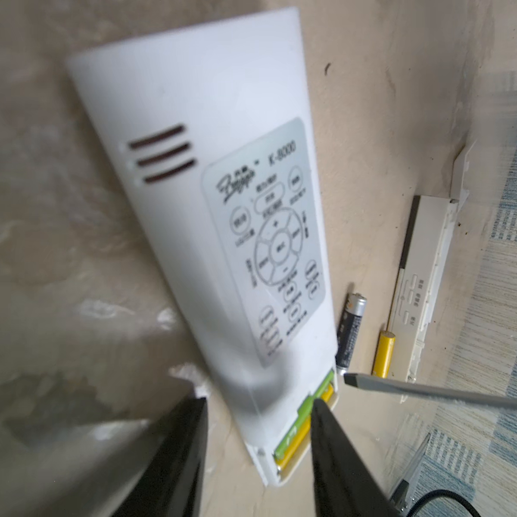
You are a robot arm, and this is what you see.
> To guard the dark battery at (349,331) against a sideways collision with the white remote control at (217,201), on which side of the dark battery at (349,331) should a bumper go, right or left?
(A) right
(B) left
B
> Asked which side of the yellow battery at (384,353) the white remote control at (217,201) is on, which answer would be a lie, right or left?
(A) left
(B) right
B
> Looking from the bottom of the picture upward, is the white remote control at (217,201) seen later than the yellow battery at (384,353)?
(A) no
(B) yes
B
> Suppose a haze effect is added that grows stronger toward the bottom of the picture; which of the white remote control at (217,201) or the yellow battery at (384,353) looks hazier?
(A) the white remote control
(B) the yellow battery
B
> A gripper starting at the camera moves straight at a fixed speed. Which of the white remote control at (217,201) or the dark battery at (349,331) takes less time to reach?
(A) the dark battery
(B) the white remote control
B
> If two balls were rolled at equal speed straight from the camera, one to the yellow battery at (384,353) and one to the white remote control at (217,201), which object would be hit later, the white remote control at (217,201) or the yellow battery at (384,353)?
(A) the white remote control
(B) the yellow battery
B
